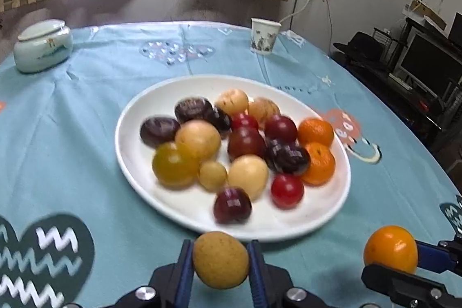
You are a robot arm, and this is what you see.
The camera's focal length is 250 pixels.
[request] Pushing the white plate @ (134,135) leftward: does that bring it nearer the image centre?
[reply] No
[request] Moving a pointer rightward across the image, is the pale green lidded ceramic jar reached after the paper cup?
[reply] No
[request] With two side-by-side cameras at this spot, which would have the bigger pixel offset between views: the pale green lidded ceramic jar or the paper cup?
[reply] The pale green lidded ceramic jar
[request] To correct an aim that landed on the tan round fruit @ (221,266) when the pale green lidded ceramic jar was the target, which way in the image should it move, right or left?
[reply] Left
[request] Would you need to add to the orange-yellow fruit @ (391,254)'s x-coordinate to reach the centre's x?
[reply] No
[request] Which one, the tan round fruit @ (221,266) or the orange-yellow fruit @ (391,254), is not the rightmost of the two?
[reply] The tan round fruit
